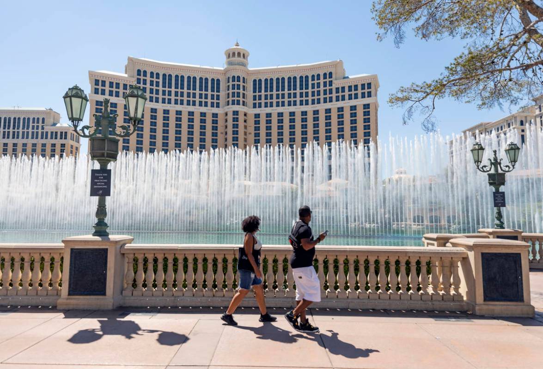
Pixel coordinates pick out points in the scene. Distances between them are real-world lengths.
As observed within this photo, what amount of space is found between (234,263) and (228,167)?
88.3 feet

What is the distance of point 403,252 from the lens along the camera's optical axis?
20.7ft

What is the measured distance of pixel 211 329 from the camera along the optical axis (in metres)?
5.00

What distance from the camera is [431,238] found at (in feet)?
33.6

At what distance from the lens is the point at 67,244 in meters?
6.20

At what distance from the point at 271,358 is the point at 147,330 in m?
2.05

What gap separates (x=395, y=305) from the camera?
6207 millimetres

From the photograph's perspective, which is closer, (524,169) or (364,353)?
(364,353)

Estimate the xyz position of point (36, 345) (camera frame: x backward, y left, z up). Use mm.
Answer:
(-4355, 2981, -2042)

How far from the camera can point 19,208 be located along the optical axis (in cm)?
3131

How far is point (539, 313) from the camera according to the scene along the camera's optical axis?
20.2ft

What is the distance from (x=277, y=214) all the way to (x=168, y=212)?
32.5 ft

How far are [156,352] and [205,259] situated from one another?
277 cm

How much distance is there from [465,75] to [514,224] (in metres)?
24.6

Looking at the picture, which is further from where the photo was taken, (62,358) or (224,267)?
(224,267)

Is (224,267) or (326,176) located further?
(326,176)

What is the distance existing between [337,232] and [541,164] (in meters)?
17.9

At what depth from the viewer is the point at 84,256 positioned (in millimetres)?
6195

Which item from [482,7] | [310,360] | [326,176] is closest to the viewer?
[310,360]

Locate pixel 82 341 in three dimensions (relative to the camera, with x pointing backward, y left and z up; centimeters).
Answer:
(-448, 246, -206)

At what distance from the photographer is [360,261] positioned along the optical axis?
638 cm

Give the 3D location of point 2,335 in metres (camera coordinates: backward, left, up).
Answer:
(-4.69, 3.68, -2.07)

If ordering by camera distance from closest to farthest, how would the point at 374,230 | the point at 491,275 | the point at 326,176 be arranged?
1. the point at 491,275
2. the point at 374,230
3. the point at 326,176
